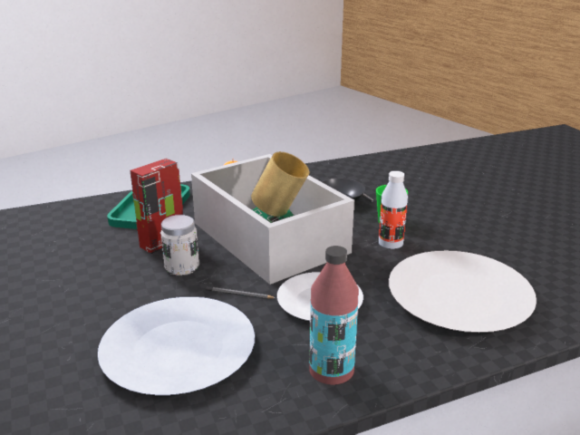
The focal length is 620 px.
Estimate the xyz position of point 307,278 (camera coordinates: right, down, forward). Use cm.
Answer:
(3.3, 11.5, 115.9)

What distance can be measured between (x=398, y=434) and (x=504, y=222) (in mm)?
913

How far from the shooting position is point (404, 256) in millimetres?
1252

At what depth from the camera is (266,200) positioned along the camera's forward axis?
47.84 inches

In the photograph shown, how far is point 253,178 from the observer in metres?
1.413

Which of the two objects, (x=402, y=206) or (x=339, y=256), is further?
(x=402, y=206)

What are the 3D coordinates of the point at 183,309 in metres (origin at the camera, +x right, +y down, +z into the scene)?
(-0.183, 0.158, 1.076)

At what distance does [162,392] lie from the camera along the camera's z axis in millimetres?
887

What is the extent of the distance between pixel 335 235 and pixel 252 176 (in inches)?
11.37

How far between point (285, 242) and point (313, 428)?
387 millimetres

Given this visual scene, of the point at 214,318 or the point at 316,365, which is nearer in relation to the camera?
the point at 316,365

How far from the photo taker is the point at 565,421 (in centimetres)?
200.9

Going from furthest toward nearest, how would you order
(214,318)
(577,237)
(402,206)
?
(577,237)
(402,206)
(214,318)

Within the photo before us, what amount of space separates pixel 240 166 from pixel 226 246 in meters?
0.200

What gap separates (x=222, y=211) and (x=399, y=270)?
37.0cm

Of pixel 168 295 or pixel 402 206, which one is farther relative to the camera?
pixel 402 206

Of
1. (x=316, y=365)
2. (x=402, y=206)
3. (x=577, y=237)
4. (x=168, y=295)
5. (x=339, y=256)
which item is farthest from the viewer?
(x=577, y=237)

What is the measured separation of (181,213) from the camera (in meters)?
1.292

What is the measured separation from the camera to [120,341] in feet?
3.282

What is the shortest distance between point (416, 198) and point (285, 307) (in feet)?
1.873

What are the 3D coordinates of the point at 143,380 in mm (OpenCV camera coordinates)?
(-214, 239, 921)

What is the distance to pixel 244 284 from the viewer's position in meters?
1.166

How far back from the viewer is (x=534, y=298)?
3.547ft
